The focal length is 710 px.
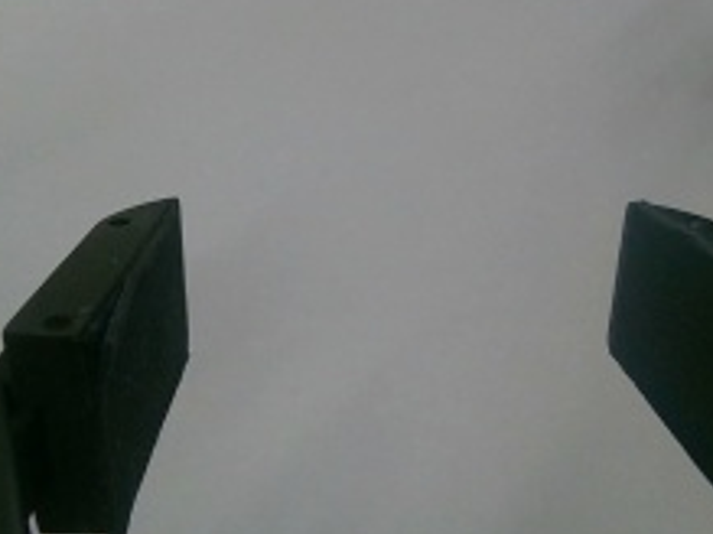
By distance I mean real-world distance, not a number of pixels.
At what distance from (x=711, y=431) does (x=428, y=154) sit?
194 millimetres

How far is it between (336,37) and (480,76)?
6.3 cm

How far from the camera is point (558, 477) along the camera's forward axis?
0.215 m

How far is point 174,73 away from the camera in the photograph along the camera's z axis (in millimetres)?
258

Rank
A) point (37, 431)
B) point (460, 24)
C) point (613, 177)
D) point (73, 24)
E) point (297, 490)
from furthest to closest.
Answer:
point (460, 24) > point (613, 177) > point (73, 24) > point (297, 490) > point (37, 431)

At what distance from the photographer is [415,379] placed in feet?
0.719

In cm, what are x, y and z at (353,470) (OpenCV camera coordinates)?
(-0.1, 5.7, 20.0)

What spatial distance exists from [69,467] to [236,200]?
16.9 centimetres

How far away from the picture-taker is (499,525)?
0.666 feet

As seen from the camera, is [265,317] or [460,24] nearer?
[265,317]

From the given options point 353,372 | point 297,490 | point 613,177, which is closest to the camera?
point 297,490

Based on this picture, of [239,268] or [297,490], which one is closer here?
[297,490]

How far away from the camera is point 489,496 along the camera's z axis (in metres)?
0.206

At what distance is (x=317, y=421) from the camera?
8.05 inches

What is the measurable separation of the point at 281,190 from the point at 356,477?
0.099m

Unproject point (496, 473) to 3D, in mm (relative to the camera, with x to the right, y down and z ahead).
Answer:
(41, 60, 211)

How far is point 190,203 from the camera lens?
23.1cm

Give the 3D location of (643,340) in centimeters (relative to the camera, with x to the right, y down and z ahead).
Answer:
(4.0, 1.0, 10.0)

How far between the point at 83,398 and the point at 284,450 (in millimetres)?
133

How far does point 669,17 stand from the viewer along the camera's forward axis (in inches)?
14.06

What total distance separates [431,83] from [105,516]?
0.245 meters

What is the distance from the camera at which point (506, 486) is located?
209mm

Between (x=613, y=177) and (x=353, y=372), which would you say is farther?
(x=613, y=177)
